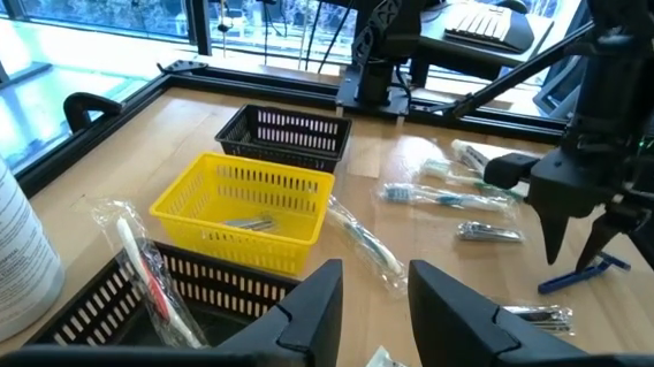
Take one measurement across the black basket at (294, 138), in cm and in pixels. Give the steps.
Physical size ~ 16.3 cm
Opposite edges: (225, 125), (345, 147)
Apparent size = sqrt((345 - 225)**2 + (147 - 125)**2) = 122 px
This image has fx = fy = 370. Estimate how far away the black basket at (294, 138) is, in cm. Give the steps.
Distance from the camera = focal length * physical size / apparent size = 370 * 16.3 / 122 = 49.4 cm
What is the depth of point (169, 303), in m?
0.272
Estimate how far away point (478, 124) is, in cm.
64.9
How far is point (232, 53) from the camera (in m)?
2.644
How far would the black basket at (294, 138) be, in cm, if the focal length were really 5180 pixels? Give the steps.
Distance from the camera = focal length * physical size / apparent size = 5180 * 16.3 / 122 = 692.1 cm
